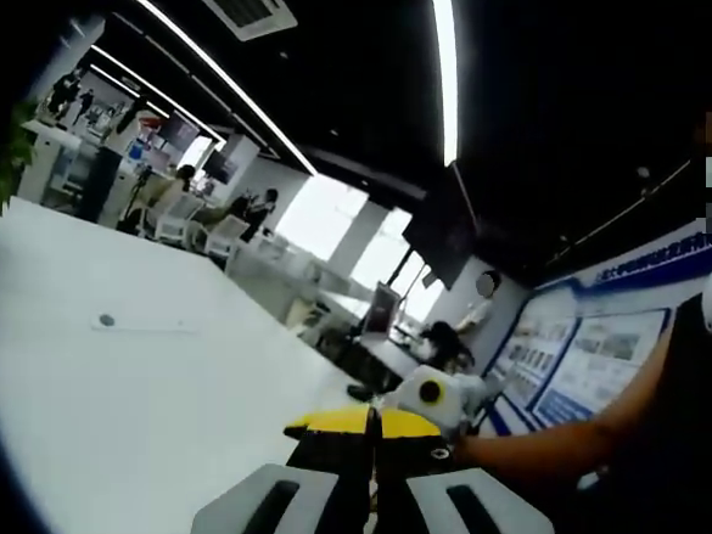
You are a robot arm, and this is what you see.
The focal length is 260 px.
Measure the surface at (x=334, y=135) to the surface at (x=326, y=152), straight line. Use a full sentence.
=> The actual distance between the surface at (x=334, y=135) and the surface at (x=326, y=152) is close to 0.61 m.
I'm checking: the surface at (x=253, y=140) further than 3 m from the camera? (yes/no)
=> yes
Estimate the distance that separates the surface at (x=555, y=270) and the surface at (x=488, y=99). Use a full sentence.
=> A string stretched from the surface at (x=555, y=270) to the surface at (x=488, y=99) would measure 2.56 m.
The surface at (x=488, y=99) and the surface at (x=334, y=135): which of them is farther from the lens? Use a full sentence.
=> Of the surface at (x=488, y=99) and the surface at (x=334, y=135), the one with the larger depth is the surface at (x=334, y=135).
Say which is nearer to the lens: the surface at (x=171, y=183) or the surface at (x=326, y=152). Use a full sentence.
=> The nearer to the camera, of the surface at (x=171, y=183) and the surface at (x=326, y=152), is the surface at (x=171, y=183).
Which is the closer of the two, the surface at (x=544, y=386) or the surface at (x=555, y=270)? Use a full sentence.
=> Between the surface at (x=544, y=386) and the surface at (x=555, y=270), the one that comes first in depth is the surface at (x=544, y=386).
